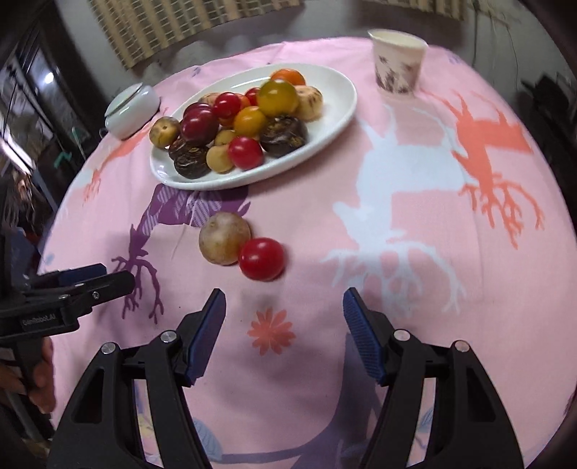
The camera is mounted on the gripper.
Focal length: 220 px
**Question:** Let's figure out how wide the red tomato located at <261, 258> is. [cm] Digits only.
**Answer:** 3.4

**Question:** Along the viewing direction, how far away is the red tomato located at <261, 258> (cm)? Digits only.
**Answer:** 14.5

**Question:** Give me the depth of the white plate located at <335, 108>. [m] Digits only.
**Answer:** 0.216

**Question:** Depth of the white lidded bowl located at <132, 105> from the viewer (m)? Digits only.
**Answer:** 0.312

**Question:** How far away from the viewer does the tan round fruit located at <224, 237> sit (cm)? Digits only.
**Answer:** 15.3

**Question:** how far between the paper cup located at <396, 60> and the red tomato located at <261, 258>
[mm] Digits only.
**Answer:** 255

